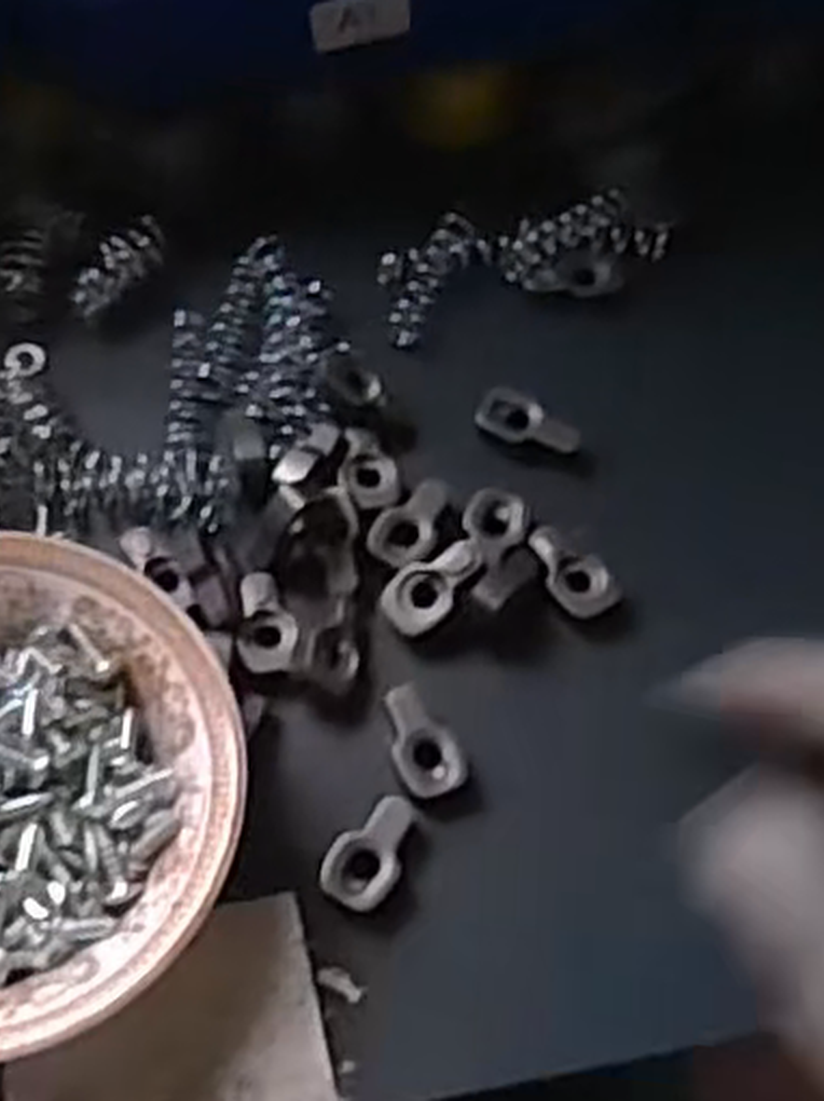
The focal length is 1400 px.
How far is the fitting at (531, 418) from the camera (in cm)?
41.4
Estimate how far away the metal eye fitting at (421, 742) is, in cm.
36.3
